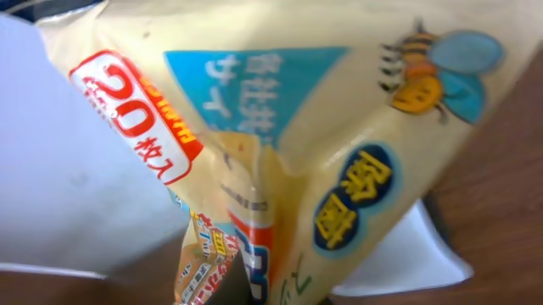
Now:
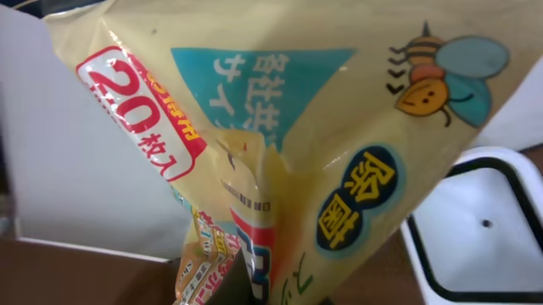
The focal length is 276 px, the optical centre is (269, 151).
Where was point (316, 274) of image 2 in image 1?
on the gripper
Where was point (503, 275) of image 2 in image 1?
hidden
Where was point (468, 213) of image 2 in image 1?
hidden
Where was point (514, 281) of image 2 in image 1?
hidden
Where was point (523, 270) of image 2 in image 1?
hidden
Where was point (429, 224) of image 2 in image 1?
hidden
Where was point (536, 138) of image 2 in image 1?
hidden
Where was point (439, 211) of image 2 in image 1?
hidden
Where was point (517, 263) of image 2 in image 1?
hidden
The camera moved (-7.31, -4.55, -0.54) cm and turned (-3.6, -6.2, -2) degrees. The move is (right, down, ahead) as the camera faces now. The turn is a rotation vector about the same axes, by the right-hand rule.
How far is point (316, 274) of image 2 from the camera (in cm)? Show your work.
Match in image 1: it moves with the camera, so can't triangulate
Depth by eye ≈ 6.2 cm
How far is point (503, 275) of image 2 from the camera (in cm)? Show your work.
Match in image 1: hidden, so can't triangulate
Depth by eye ≈ 15.8 cm
